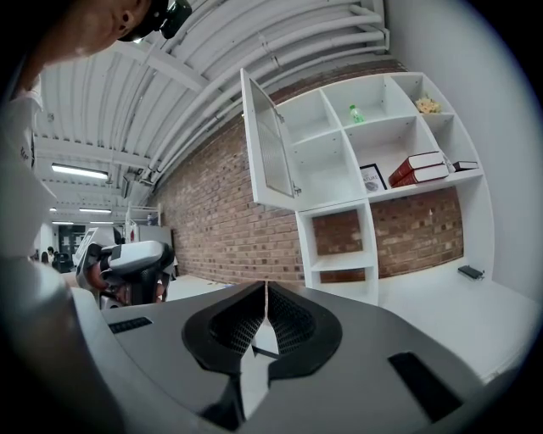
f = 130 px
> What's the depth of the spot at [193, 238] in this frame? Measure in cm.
149.3 cm
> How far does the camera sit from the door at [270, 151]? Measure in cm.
41.0 cm
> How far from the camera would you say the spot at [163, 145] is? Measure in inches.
51.3 in
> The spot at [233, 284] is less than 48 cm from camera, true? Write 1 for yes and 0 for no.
0
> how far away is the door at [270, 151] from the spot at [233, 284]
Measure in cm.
118.1 cm
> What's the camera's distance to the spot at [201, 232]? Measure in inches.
55.4 in
